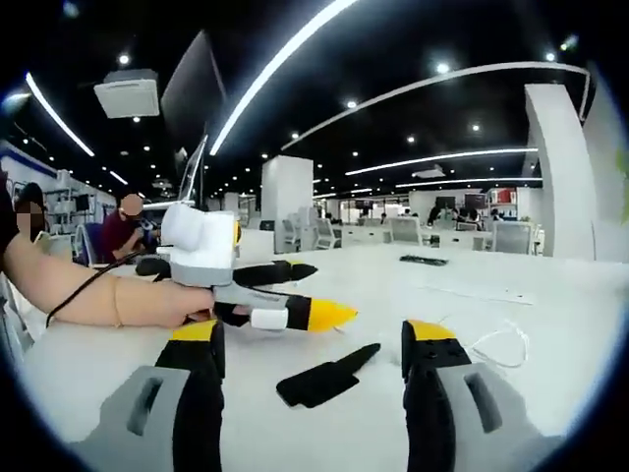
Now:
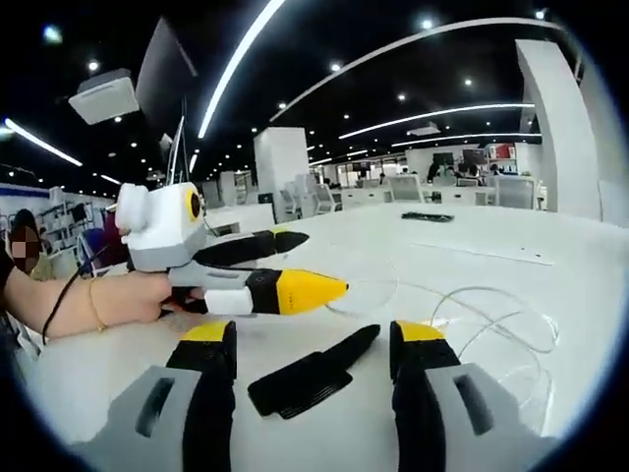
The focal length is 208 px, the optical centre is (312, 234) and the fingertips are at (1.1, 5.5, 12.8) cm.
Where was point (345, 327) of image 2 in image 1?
[350, 344]
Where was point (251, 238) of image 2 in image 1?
[270, 266]
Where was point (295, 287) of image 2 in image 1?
[320, 311]
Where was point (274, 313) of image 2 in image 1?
[302, 329]
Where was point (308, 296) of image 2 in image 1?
[327, 318]
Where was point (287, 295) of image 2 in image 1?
[313, 317]
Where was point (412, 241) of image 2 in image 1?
[408, 282]
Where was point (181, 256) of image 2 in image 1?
[226, 277]
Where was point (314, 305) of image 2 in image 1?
[330, 324]
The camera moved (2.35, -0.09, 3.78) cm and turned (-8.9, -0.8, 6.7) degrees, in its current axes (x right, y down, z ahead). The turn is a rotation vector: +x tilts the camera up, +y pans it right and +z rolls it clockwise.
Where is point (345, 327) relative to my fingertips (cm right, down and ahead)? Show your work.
In image 1: (350, 344)
Lens distortion: too large to triangulate
Estimated depth ≈ 15.0 cm
Right of the camera ≈ 2.5 cm
Down from the camera ≈ 7.2 cm
Offset = (right, down, depth) - fingertips = (2.5, 7.2, 15.0) - (1.1, 5.5, 12.8) = (1.4, 1.7, 2.2) cm
Would closing now pinch that exact spot? no
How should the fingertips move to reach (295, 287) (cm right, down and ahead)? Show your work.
In image 1: (320, 311)
Lens distortion: small
Without the rotation = (320, 311) rotated by (8.9, 0.8, -6.7) degrees = (329, 275)
Shift in x = 329 - 295 = 34 px
Pixels from centre = 329 - 312 = 17 px
Depth = (focal length · move right - pixels from centre · move ahead) / shift = (208 · 2.35 - 17 · 3.78) / 34 = (488.8 - 64.26) / 34 = 424.54 / 34 = 12.5 cm
Right of the camera = (x - centre x) · depth / focal length = (295 - 312) · 12.5 / 208 = -1.0 cm
Down from the camera = (y - centre y) · depth / focal length = (287 - 234) · 12.5 / 208 = 3.2 cm
Offset = (right, down, depth) - fingertips = (-1.0, 3.2, 12.5) - (1.1, 5.5, 12.8) = (-2.1, -2.3, -0.3) cm
Would closing now pinch that exact spot? no
